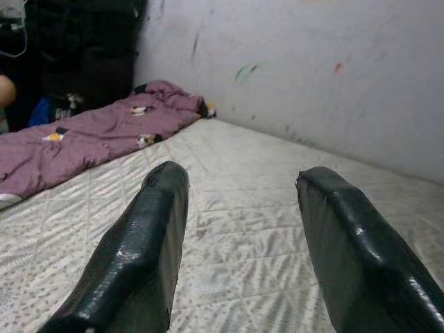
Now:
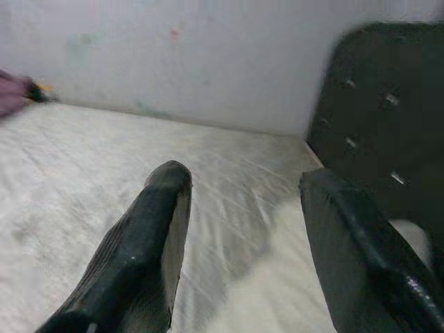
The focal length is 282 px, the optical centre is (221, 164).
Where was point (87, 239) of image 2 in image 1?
[253, 254]
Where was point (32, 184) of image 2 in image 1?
[205, 191]
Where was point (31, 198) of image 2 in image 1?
[205, 203]
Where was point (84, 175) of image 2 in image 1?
[245, 191]
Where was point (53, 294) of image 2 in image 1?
[231, 298]
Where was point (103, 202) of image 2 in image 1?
[263, 221]
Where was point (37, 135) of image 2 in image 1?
[205, 147]
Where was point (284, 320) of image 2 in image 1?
out of view
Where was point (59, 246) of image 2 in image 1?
[231, 254]
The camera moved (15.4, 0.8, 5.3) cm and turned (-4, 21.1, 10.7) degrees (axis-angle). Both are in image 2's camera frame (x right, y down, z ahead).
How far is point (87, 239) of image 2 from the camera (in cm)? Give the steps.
In image 1: (253, 254)
Lens distortion: small
Corrected for the turn = (253, 254) rotated by (4, -21.1, -10.7) degrees = (163, 236)
Parallax in x = 163 − 87 = 76 px
Pixels from centre = 163 − 221 = -58 px
Depth = (focal length × move right − pixels from centre × move ahead) ÷ parallax = (282 × 15.4 − (-58) × 5.3) ÷ 76 = (4342.8 − (-307.4)) ÷ 76 = 4650.2 ÷ 76 = 61.2 cm
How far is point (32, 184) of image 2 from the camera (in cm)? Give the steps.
In image 1: (205, 191)
Lens distortion: small
Corrected for the turn = (205, 191) rotated by (4, -21.1, -10.7) degrees = (99, 186)
Parallax in x = 99 − 32 = 67 px
Pixels from centre = 99 − 221 = -122 px
Depth = (focal length × move right − pixels from centre × move ahead) ÷ parallax = (282 × 15.4 − (-122) × 5.3) ÷ 67 = (4342.8 − (-646.6)) ÷ 67 = 4989.4 ÷ 67 = 74.5 cm
